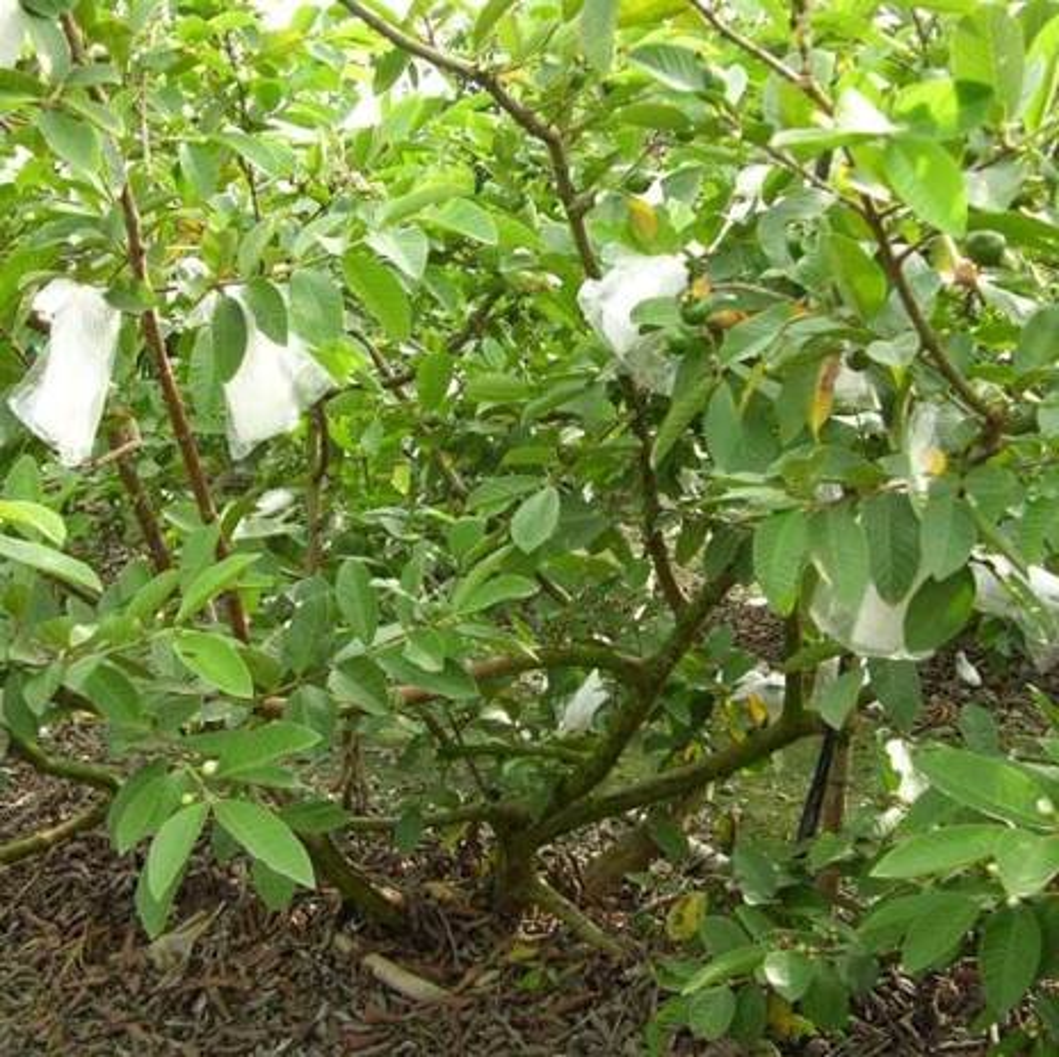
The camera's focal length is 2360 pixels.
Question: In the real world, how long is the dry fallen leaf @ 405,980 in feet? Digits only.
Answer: 0.4

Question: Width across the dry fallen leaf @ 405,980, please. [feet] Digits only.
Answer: 0.1

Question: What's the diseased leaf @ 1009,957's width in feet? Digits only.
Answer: 0.2

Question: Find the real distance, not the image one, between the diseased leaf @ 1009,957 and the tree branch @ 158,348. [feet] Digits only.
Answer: 3.5

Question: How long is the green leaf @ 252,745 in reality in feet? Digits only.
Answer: 0.4

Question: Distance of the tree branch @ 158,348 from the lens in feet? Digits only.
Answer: 8.3

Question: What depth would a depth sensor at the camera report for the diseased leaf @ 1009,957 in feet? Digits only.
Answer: 7.4

